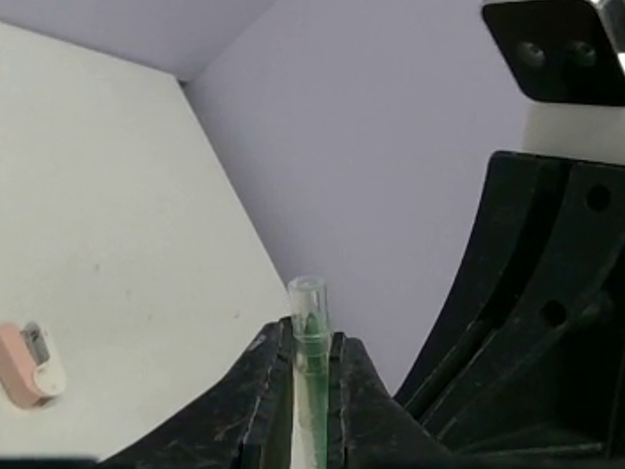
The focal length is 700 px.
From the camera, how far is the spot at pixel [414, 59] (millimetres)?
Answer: roughly 848 millimetres
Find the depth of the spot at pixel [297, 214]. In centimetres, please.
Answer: roughly 92.2 centimetres
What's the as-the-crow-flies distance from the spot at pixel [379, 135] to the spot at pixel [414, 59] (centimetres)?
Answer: roughly 10.0 centimetres
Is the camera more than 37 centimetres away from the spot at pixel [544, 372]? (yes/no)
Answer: no
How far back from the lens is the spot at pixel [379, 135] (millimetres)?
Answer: roughly 868 millimetres
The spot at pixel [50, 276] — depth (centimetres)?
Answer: roughly 58.9 centimetres
